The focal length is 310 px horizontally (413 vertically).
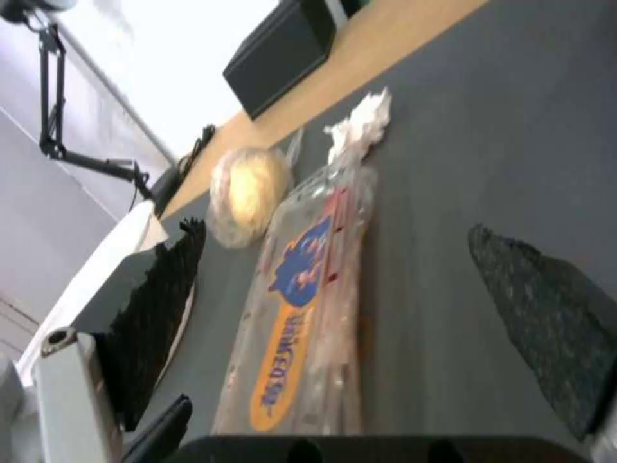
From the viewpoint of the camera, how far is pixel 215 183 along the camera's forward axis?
37.9 centimetres

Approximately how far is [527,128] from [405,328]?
13.6 cm

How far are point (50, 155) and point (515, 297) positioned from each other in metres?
1.009

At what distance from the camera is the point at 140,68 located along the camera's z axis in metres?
0.855

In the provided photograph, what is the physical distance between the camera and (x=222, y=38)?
2.404 feet

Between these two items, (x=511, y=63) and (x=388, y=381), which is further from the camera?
(x=511, y=63)

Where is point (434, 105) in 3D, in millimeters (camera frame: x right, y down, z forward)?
(117, -89, 292)

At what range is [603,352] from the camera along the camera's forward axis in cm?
7.0

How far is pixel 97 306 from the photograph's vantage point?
75 millimetres

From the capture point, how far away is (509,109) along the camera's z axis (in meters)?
0.233

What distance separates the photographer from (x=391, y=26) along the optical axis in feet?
1.496

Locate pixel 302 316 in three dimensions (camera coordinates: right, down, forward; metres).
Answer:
(-0.005, 0.039, 0.192)

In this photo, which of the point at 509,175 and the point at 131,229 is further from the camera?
the point at 131,229

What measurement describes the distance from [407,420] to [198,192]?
22.80 inches

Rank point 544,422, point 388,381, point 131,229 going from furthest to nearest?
1. point 131,229
2. point 388,381
3. point 544,422

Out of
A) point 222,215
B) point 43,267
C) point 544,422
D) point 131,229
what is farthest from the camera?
point 43,267

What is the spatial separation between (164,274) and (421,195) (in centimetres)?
20.4

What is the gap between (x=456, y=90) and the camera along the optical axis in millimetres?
285

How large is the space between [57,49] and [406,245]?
0.805m

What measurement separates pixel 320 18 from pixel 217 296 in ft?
1.451

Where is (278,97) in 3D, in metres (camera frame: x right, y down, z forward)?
(-0.063, -0.205, 0.635)

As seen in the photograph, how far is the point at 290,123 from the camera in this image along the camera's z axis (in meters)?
0.516
